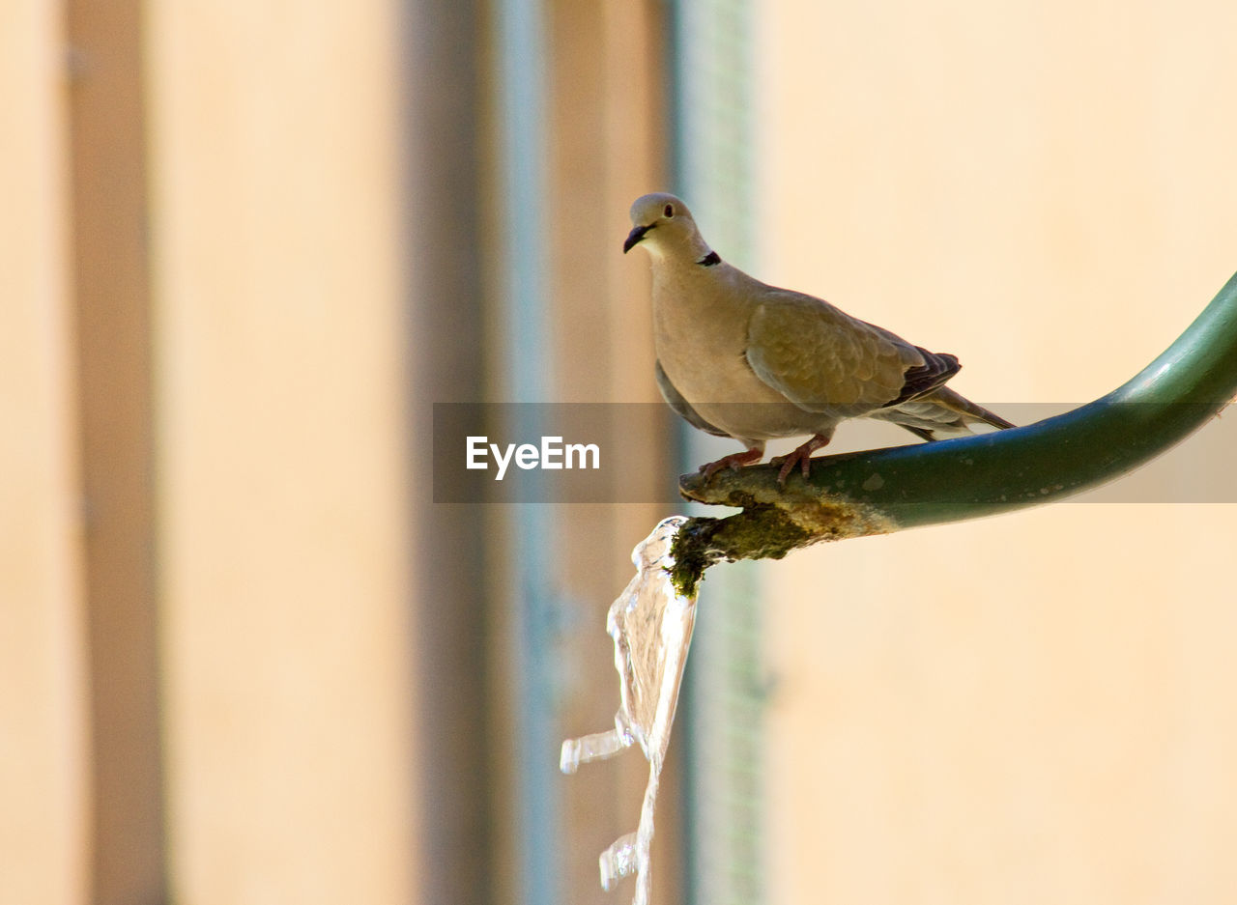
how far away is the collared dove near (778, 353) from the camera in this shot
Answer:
44.4 inches
